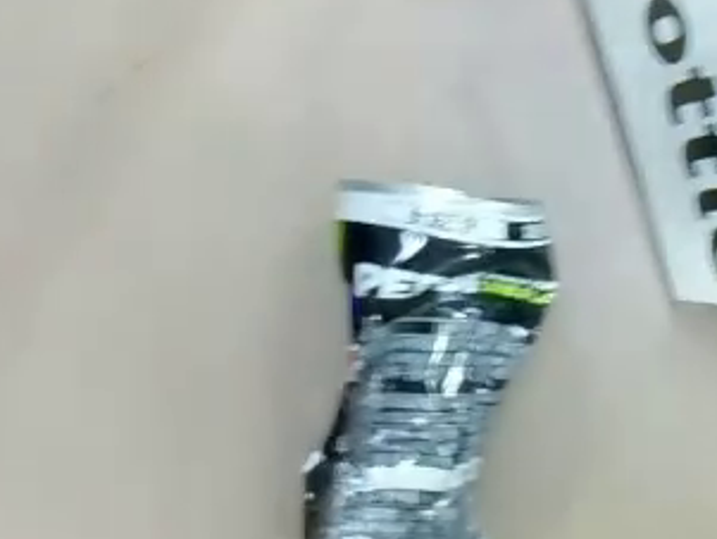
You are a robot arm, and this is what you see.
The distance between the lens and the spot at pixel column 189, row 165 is 254 millimetres.
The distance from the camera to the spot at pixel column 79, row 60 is 255 millimetres.
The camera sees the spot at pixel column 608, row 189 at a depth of 242 millimetres.
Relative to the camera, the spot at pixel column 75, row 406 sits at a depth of 265 millimetres.
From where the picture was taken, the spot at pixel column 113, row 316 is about 261 millimetres away.
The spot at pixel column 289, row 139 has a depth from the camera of 250 millimetres.
